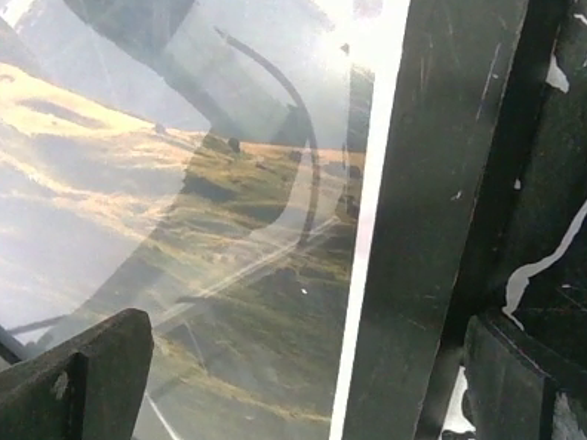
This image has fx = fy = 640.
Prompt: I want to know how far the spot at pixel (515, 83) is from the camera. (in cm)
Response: The spot at pixel (515, 83) sits about 11 centimetres away.

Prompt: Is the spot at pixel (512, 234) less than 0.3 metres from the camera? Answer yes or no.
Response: yes

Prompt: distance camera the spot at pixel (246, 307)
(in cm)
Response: The spot at pixel (246, 307) sits about 20 centimetres away.

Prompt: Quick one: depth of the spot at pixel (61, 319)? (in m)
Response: It's about 0.31 metres away.

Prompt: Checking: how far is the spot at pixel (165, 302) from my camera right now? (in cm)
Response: About 23 centimetres.

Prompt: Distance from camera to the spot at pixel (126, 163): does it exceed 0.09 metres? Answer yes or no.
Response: yes

